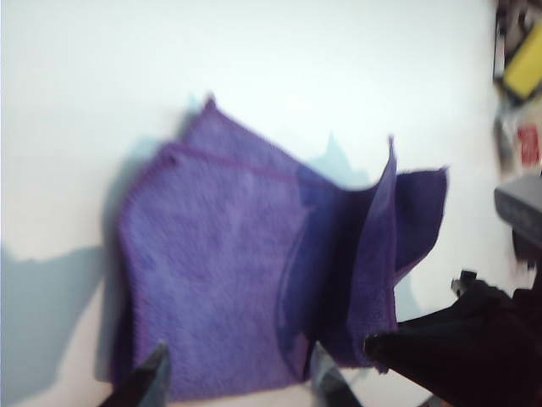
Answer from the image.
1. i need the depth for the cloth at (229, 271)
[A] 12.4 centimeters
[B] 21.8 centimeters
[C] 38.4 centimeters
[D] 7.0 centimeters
B
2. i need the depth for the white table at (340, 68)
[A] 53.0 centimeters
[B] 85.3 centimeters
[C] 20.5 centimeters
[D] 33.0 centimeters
D
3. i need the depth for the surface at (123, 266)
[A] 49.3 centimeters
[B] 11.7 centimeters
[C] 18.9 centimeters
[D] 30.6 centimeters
C
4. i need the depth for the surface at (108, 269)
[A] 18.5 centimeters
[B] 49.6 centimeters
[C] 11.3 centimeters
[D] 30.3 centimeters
A
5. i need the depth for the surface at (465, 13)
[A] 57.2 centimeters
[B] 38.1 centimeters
A
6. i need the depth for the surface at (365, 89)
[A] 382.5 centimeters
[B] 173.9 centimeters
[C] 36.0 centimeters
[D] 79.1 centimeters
C
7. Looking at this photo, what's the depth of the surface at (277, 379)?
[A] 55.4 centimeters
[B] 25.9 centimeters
B
